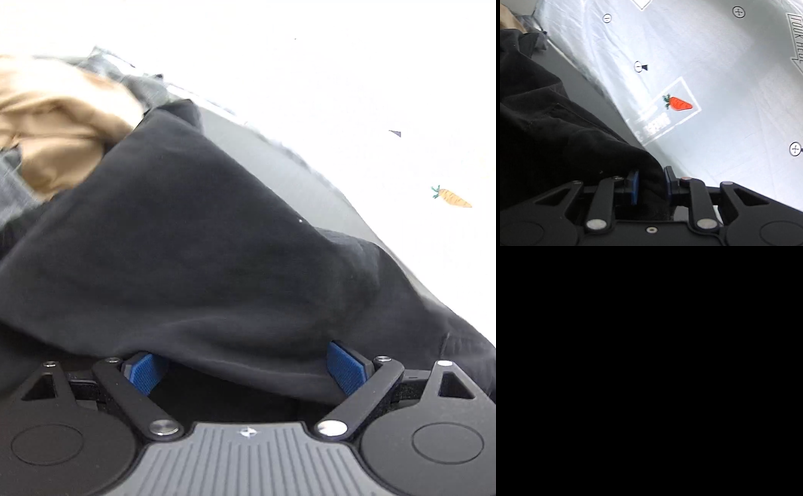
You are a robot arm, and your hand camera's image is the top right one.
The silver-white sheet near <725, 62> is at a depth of 34.8 cm.
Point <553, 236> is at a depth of 4.6 cm.
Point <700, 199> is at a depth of 7.4 cm.
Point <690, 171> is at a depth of 44.8 cm.
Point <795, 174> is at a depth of 31.2 cm.
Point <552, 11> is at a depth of 55.3 cm.
